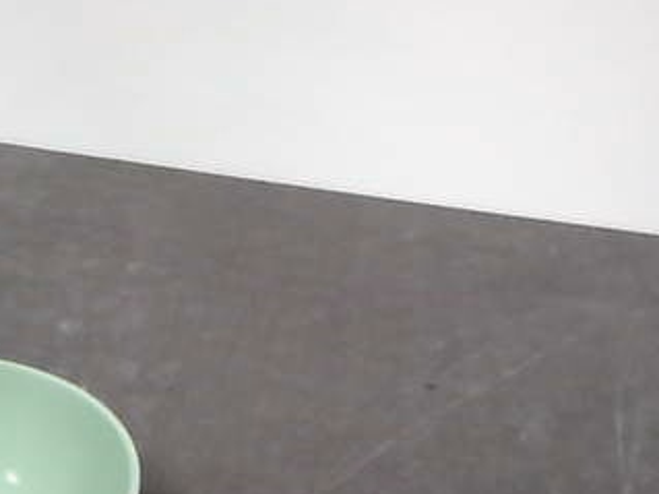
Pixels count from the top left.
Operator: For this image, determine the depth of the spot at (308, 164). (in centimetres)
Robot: Measured from the camera, the spot at (308, 164) is 72.7cm away.
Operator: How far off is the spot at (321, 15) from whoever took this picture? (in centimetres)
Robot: Looking through the camera, the spot at (321, 15) is about 68.6cm away.
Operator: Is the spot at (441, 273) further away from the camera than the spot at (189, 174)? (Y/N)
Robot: N.
